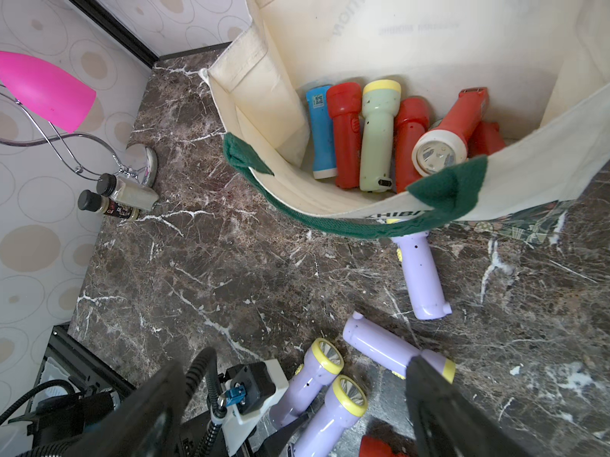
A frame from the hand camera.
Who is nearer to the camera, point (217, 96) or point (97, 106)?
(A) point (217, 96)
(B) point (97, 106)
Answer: (A)
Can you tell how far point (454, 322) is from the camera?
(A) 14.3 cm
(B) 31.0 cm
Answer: (B)
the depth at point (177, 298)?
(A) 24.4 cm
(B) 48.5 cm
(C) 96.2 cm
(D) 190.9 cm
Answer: (B)
